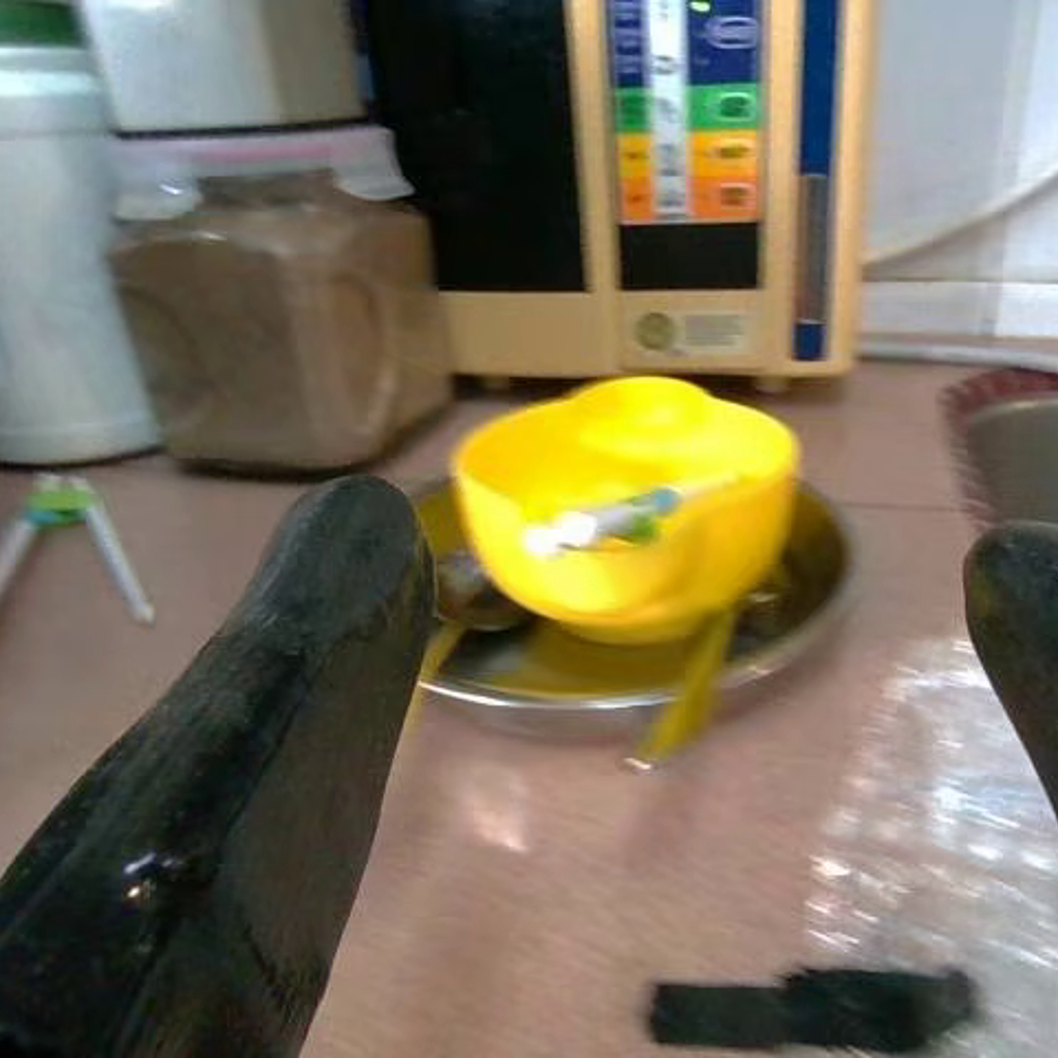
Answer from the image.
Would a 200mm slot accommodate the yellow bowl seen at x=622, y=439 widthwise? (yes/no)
Yes

